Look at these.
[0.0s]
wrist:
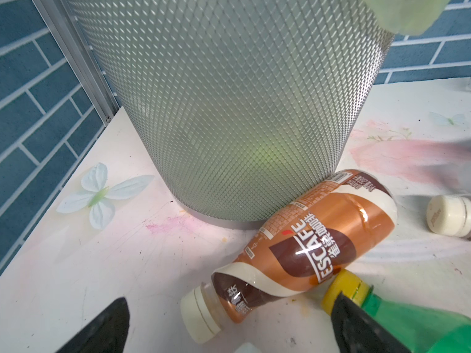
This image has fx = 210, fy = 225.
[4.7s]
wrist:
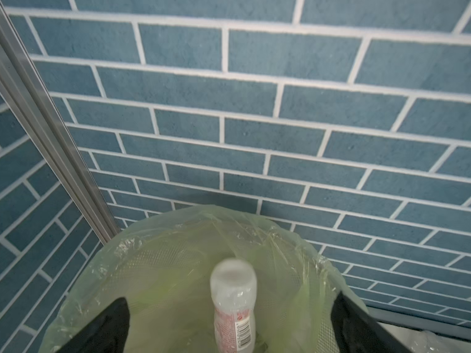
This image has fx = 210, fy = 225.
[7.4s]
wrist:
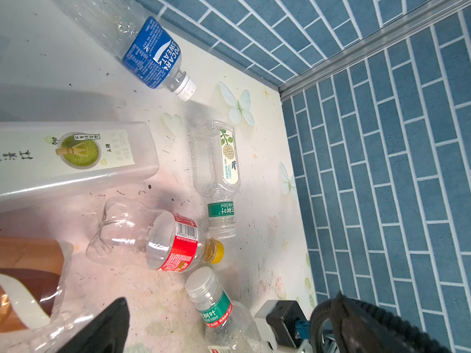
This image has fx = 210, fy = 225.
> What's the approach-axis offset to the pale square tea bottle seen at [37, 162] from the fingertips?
3.3 inches.
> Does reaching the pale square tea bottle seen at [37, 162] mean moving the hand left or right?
Left.
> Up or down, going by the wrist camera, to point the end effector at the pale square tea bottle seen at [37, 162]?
Up.
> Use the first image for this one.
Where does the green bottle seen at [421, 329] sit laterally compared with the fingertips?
Right by 4.0 inches.
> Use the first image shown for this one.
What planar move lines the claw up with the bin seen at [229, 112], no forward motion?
Right by 0.1 inches; up by 2.8 inches.
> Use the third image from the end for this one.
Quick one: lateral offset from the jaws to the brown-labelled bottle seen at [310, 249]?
Right by 2.1 inches.
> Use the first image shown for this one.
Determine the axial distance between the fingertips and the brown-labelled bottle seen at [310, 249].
1.6 inches.
